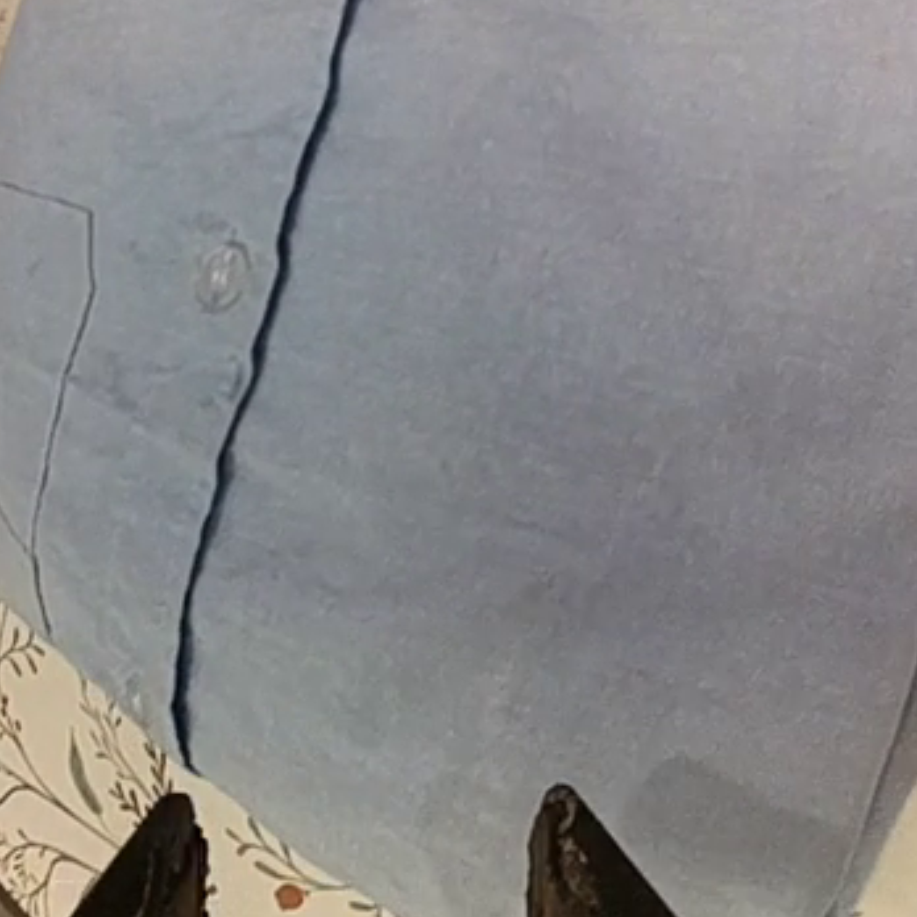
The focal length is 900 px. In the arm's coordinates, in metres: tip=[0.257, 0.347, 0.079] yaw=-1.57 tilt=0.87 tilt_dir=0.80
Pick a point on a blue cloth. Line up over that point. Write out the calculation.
Blue cloth: at (515, 256)
Spot straight below the gripper: (564, 731)
Gap right in the image ~ -0.006 m
Gap up in the image ~ 0.076 m
Image right, in the arm's axes = (cos(yaw), sin(yaw)) = (cos(-1.57), sin(-1.57)) = (0.001, -1.000)
Image up, in the arm's axes = (-sin(yaw), cos(yaw)) = (1.000, 0.001)
Move = gap right * image right + gap up * image up = -0.006 * (0.001, -1.000) + 0.076 * (1.000, 0.001) = (0.076, 0.006) m
Goal = tip + move = (0.257, 0.347) + (0.076, 0.006) = (0.333, 0.353) m
Length of the move = sqrt(0.076**2 + 0.006**2) = 0.076 m
Lined up already (within 0.02 m)? 0.076 >= 0.02, so no
